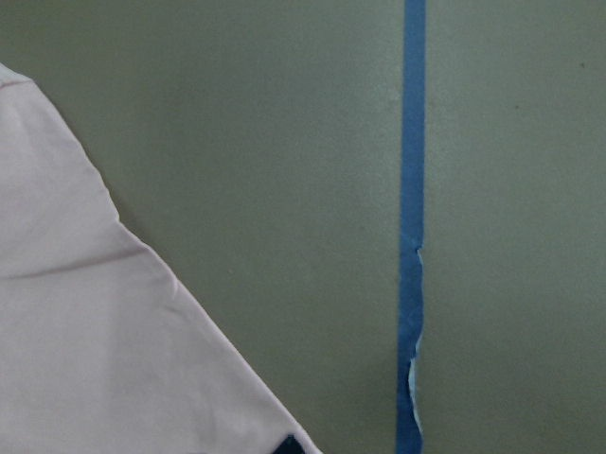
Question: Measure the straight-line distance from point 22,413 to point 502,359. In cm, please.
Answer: roughly 19.2 cm

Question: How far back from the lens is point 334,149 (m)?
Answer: 0.198 m or so.

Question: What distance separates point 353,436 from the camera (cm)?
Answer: 16.6 cm or so.

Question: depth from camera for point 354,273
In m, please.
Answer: 0.182 m or so.

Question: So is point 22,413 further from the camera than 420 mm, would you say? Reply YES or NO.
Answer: NO

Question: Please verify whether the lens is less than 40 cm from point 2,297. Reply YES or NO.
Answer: YES

